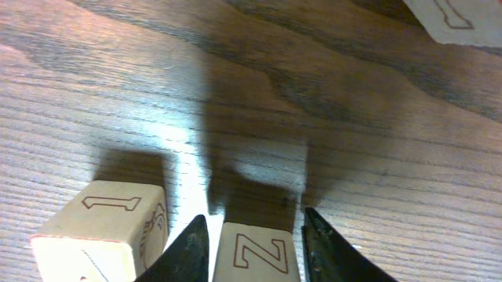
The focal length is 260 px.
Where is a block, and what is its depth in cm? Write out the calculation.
Position in the image: (256, 254)
Opposite edges: (218, 252), (295, 252)
Size in the image = 295 - 218 = 77 px
Real size ≈ 2.7 cm
Distance = focal length * real size / size in the image = 260 * 2.7 / 77 = 9.1 cm
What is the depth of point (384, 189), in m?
0.097
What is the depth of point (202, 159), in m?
0.094
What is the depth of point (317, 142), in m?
0.091
